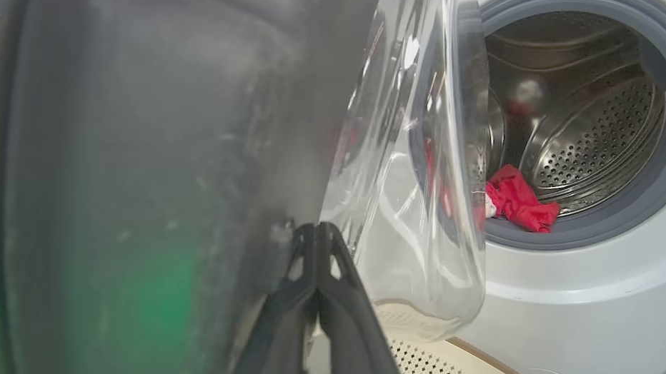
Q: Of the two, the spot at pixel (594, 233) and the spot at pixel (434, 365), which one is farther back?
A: The farther one is the spot at pixel (434, 365).
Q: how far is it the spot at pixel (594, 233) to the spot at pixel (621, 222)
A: I get 34 mm.
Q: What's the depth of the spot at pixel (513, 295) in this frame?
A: The camera is 518 mm from the spot at pixel (513, 295).
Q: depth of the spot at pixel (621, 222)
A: Roughly 439 mm.
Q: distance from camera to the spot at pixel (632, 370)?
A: Approximately 480 mm.
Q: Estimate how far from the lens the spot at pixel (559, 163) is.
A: That's 757 mm.
